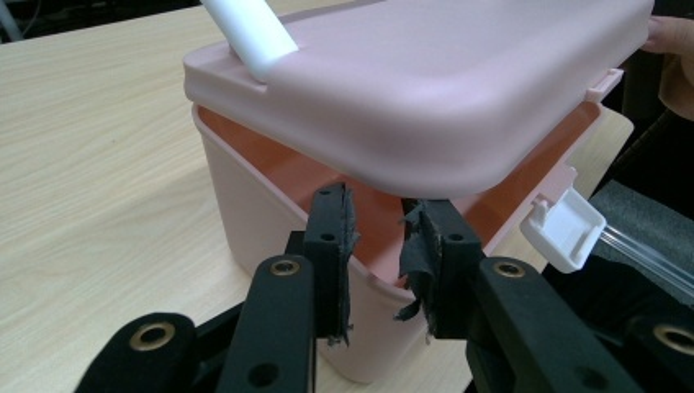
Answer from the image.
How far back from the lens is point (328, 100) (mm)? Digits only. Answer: 98
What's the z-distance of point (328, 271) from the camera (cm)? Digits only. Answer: 7.6
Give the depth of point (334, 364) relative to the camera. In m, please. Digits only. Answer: 0.214
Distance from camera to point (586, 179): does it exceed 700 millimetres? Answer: No
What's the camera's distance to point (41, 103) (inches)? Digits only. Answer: 14.1
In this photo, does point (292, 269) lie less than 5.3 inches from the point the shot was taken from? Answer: Yes
